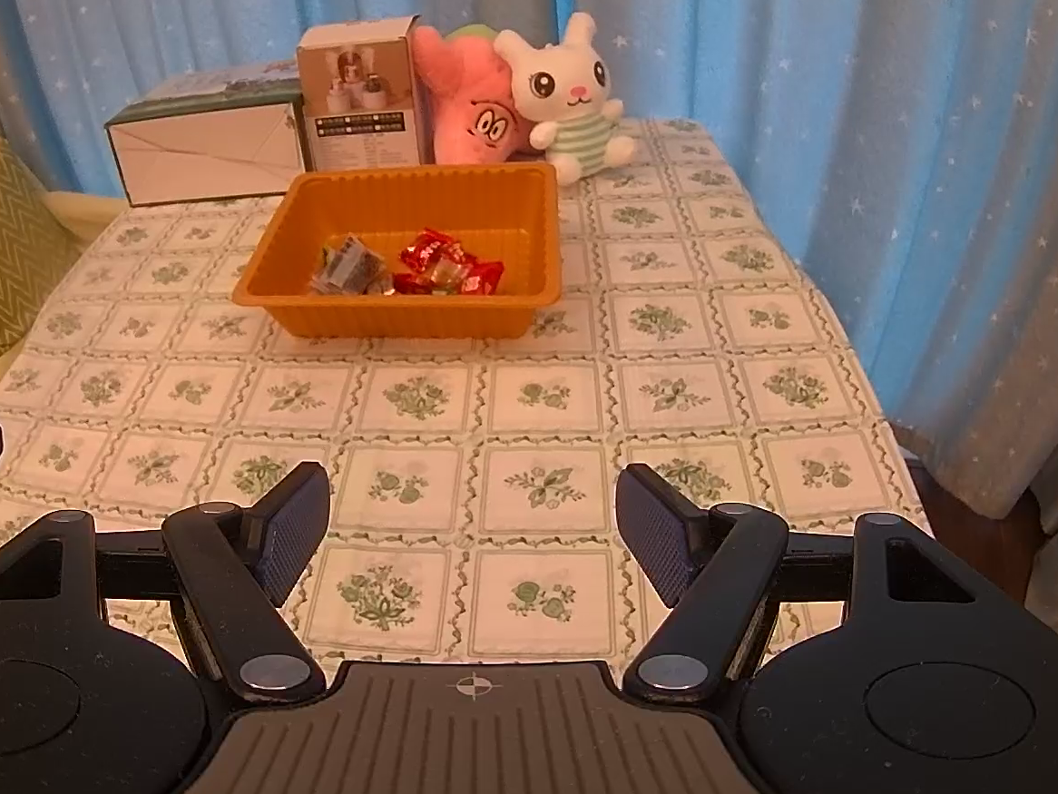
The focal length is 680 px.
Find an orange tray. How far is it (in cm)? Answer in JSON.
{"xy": [497, 212], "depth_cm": 69.2}
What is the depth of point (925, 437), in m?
1.222
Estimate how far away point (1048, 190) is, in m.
0.810
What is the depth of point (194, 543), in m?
0.079
